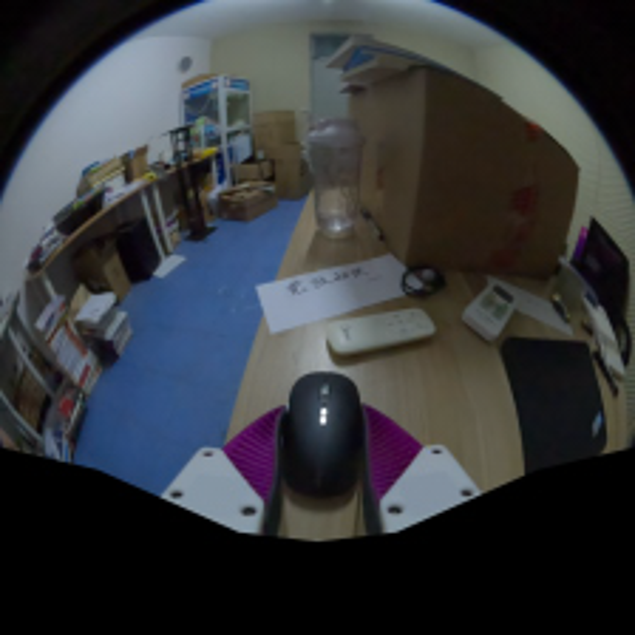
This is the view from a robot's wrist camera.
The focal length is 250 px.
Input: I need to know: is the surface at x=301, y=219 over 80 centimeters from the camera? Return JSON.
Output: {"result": false}
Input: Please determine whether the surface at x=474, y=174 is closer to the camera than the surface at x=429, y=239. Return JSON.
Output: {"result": true}
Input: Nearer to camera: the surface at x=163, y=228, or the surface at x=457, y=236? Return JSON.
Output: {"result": "surface at x=457, y=236"}
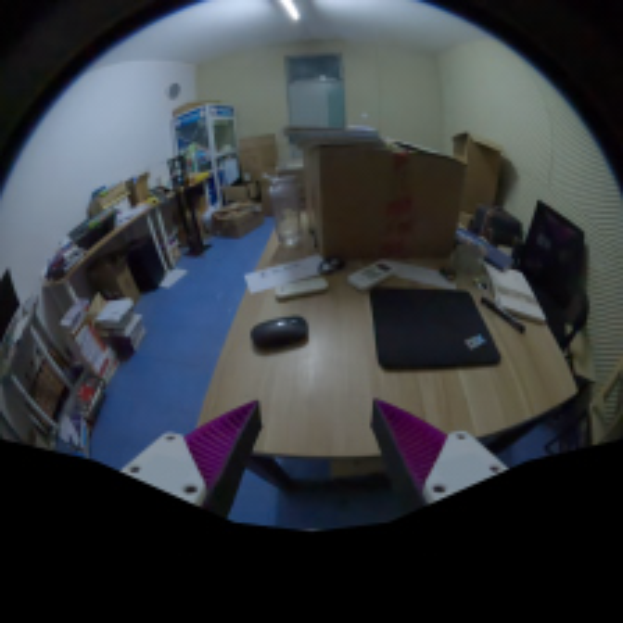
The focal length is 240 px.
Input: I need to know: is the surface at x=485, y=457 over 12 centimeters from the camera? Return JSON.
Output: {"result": false}
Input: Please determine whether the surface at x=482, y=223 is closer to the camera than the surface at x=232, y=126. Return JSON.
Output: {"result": true}
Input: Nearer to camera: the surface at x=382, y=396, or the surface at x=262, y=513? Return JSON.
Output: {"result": "surface at x=382, y=396"}
